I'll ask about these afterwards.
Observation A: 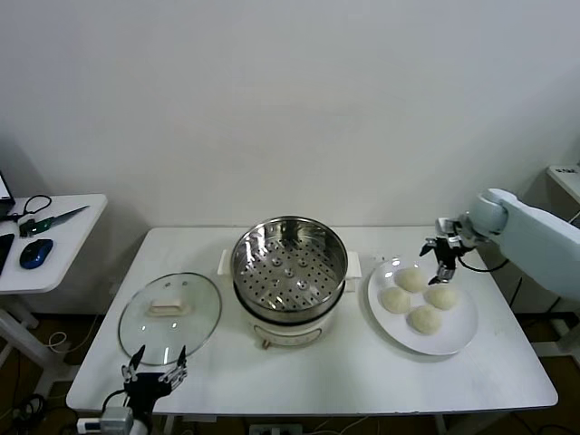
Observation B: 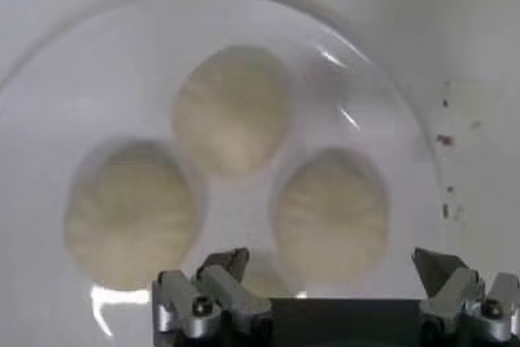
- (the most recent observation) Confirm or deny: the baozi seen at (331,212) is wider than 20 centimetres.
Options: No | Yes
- No
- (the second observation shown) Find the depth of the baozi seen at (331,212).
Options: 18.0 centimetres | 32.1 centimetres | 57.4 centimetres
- 32.1 centimetres
